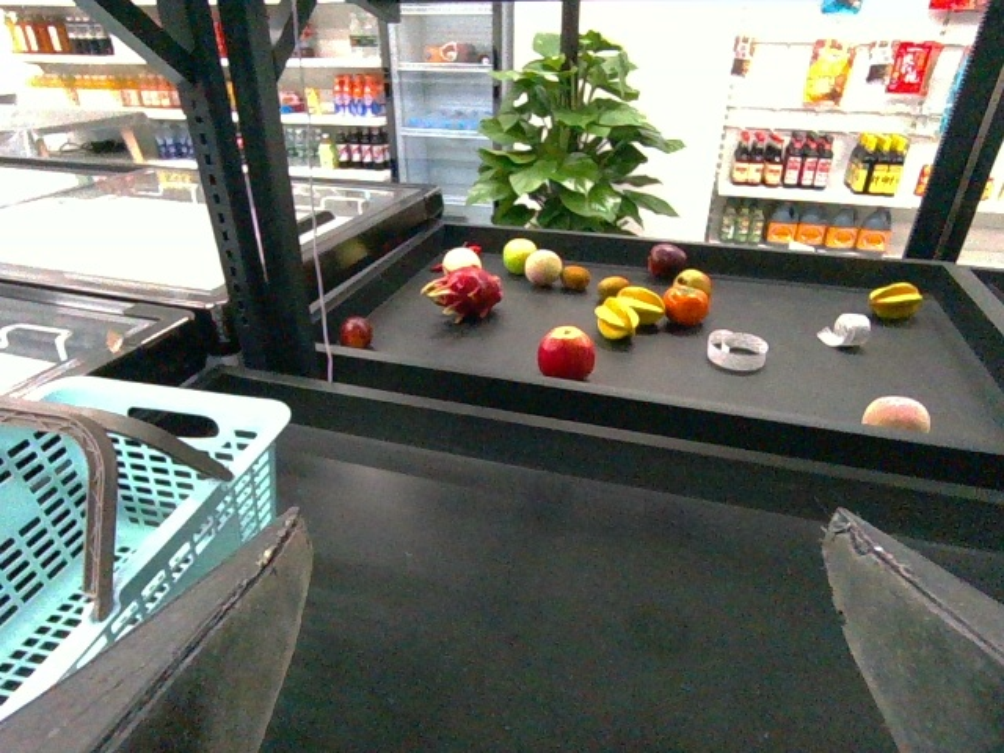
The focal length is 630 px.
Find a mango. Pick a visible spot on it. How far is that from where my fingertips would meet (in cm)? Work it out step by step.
Where the fingertips would meet: at (551, 524), depth ≈ 10.0 cm
Mango: at (894, 300), depth ≈ 118.5 cm
Forward = object depth − fingertip depth = 118.5 − 10.0 = 108.5 cm
Right of the fingertips ≈ 74.3 cm
Down from the fingertips ≈ -18.3 cm
Straight-line distance = √(forward² + right² + down²) = √(108.5² + 74.3² + (-18.3)²) = 132.8 cm
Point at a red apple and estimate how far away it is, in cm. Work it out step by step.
Location: (565, 353)
Edges: (539, 348), (595, 356)
Apparent size = √((595 − 539)² + (356 − 348)²) = 57 px
True size ≈ 9.1 cm
Distance = focal length × true size / apparent size = 630 × 9.1 / 57 = 100.6 cm
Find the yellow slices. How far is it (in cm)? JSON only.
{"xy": [628, 311], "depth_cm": 114.1}
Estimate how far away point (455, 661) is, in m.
0.583
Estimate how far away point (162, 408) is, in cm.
62.9
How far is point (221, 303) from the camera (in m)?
0.932
